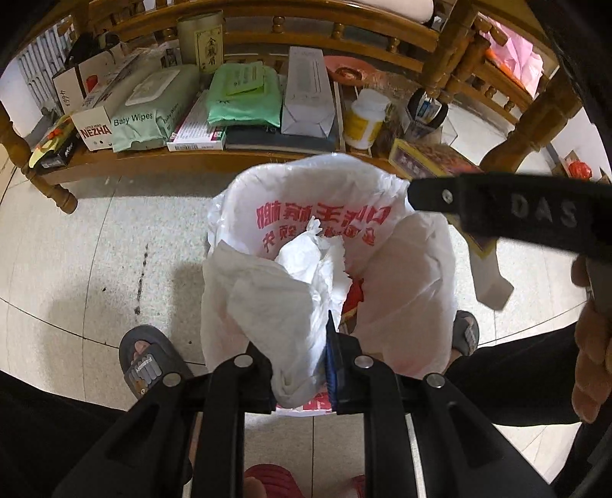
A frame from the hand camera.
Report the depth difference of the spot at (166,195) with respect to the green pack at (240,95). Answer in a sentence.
Along the optical axis, the spot at (166,195) lies beyond the green pack at (240,95) by 7.6 inches.

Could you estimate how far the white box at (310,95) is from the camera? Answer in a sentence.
The white box at (310,95) is at a depth of 10.1 inches.

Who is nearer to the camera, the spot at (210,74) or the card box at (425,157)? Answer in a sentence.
Of the card box at (425,157) and the spot at (210,74), the one nearer the lens is the card box at (425,157).

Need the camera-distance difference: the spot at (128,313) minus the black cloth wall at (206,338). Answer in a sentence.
I don't see any black cloth wall in this image.

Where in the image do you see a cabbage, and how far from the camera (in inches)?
I can't answer that: there isn't a cabbage in the photo.

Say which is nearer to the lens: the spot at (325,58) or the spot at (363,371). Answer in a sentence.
Between the spot at (325,58) and the spot at (363,371), the lens is nearest to the spot at (363,371).

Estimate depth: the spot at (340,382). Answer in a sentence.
The depth of the spot at (340,382) is 2.8 inches.

